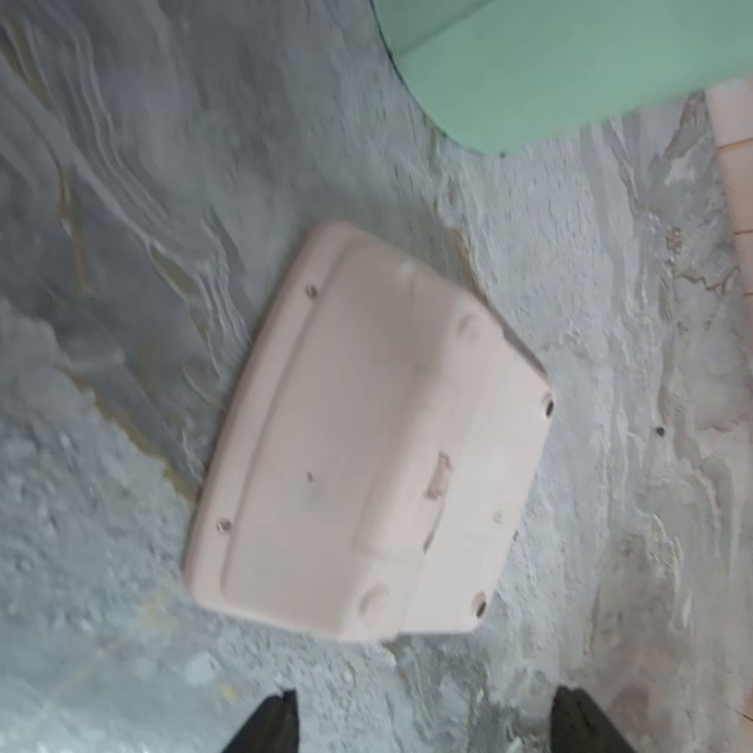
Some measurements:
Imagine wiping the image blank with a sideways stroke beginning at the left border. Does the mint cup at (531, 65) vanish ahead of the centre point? No
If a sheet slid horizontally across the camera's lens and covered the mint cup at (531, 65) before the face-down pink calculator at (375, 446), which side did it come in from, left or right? Right
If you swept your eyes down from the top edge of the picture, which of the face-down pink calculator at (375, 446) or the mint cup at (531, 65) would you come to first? The mint cup
